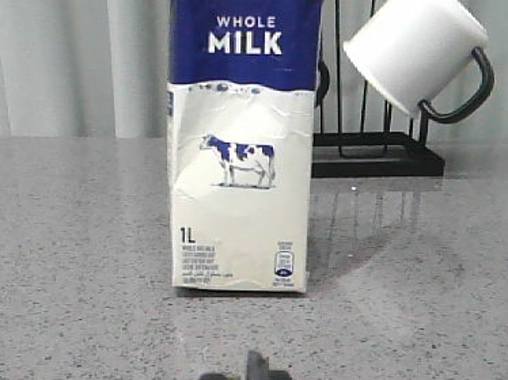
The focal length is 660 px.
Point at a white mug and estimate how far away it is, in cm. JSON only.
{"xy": [423, 37], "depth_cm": 52.4}
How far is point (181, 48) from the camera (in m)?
0.321
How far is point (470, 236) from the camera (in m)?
0.458
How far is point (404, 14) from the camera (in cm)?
52.6
